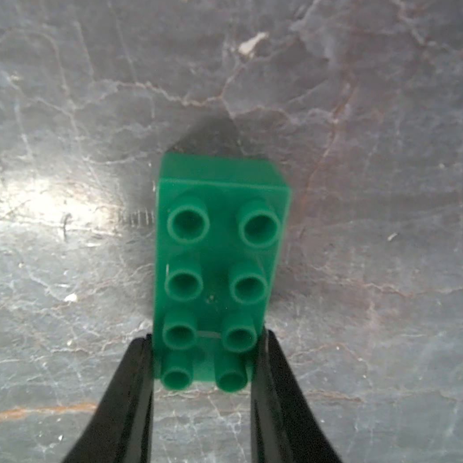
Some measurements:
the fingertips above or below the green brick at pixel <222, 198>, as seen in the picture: Below.
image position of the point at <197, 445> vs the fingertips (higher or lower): Lower.
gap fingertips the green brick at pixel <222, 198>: 54 mm.
